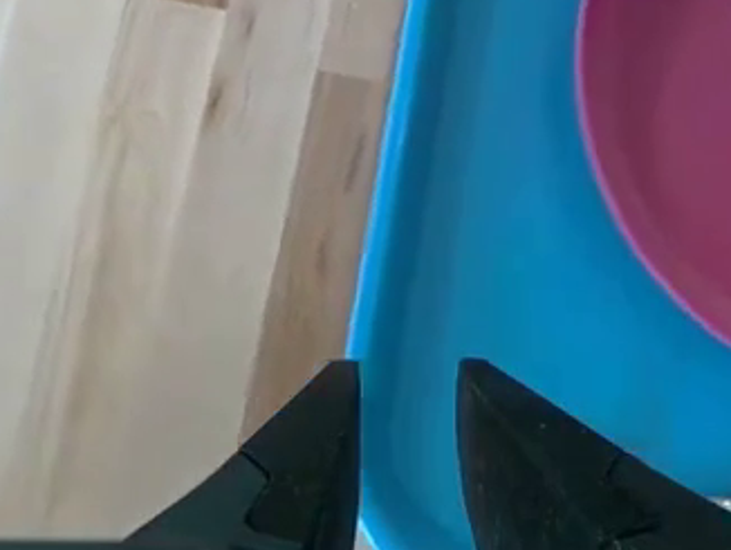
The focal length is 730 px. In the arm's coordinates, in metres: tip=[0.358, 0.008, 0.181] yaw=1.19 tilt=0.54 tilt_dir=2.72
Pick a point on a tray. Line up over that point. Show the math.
Tray: at (503, 275)
Going straight down, the gripper lands at: (368, 404)
Error right in the picture: about 0.057 m
Error up in the picture: about 0.053 m
Picture right, in the arm's axes = (cos(yaw), sin(yaw)) = (cos(1.19), sin(1.19)) = (0.372, 0.928)
Picture up, in the arm's axes = (-sin(yaw), cos(yaw)) = (-0.928, 0.372)
Move = error right * picture right + error up * picture up = 0.057 * (0.372, 0.928) + 0.053 * (-0.928, 0.372) = (-0.028, 0.073) m
Goal = tip + move = (0.358, 0.008) + (-0.028, 0.073) = (0.330, 0.081) m
Distance to move = sqrt((-0.028)^2 + 0.073^2) = 0.078 m
Already lined up (within 0.02 m)? 0.078 >= 0.02, so no
